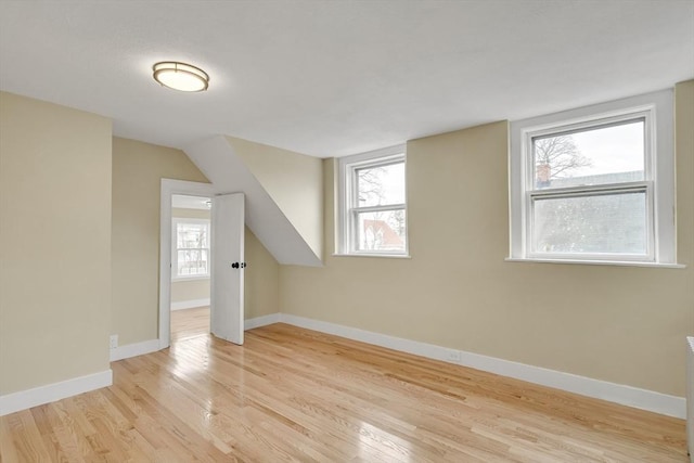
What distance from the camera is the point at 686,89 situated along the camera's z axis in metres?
2.49

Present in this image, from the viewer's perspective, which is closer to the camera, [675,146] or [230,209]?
[675,146]

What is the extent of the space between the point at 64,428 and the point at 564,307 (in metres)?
3.92

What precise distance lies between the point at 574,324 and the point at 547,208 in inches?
40.7

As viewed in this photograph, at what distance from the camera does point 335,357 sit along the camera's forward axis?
385 centimetres

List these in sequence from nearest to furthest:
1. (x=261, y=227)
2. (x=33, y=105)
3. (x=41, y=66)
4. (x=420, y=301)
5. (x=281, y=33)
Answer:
(x=281, y=33), (x=41, y=66), (x=33, y=105), (x=420, y=301), (x=261, y=227)

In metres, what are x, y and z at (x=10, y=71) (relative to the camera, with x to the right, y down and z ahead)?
(-2.23, -1.06, 2.30)

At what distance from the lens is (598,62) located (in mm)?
2207

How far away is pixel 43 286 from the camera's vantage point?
9.14ft

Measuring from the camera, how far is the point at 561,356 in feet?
9.78

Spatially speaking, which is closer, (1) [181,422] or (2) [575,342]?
(1) [181,422]

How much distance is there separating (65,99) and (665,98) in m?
4.64

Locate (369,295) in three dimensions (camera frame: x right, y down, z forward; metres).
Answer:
(0.28, 0.81, 4.40)

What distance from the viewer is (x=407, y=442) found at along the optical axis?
2.22m

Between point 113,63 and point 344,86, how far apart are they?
1.50 m

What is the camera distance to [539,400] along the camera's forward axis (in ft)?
9.08

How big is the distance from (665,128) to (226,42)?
314cm

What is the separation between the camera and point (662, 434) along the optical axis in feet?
7.51

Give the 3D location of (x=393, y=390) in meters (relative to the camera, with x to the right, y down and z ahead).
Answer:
(0.40, 1.37, 2.97)

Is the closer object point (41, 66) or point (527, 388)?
point (41, 66)

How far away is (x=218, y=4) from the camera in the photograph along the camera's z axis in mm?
1641

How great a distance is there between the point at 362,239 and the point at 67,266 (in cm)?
314

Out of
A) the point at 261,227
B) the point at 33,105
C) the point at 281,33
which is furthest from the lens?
the point at 261,227
